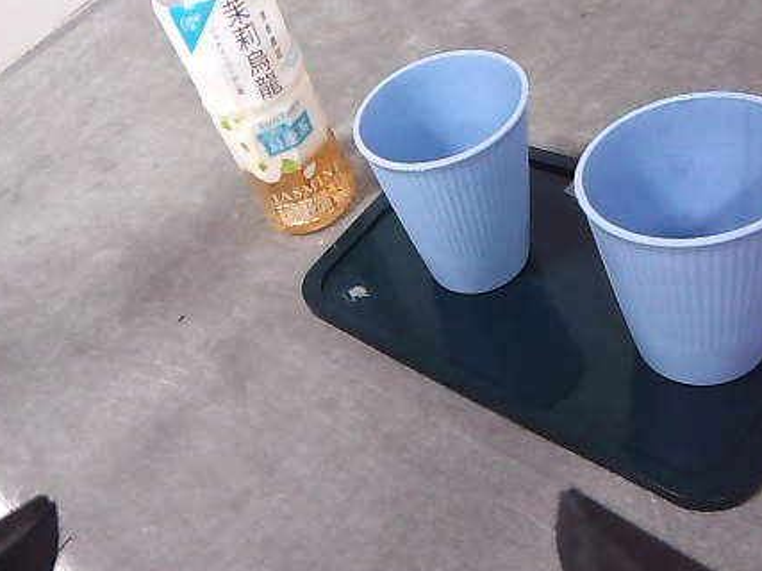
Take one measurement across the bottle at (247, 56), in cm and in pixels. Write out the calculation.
Real span ≈ 5.7 cm
Endpoints: (193, 82), (290, 37)
Span in pixels = √((290 - 193)² + (82 - 37)²) = 107 px
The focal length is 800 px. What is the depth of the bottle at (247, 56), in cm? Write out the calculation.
Distance from the camera = focal length × real span / span in pixels = 800 × 5.7 / 107 = 42.6 cm
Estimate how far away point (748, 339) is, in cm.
33.5
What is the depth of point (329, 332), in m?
0.466
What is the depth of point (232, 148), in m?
0.479
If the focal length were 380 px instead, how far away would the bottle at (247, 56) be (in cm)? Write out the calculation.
Distance from the camera = focal length × real span / span in pixels = 380 × 5.7 / 107 = 20.2 cm
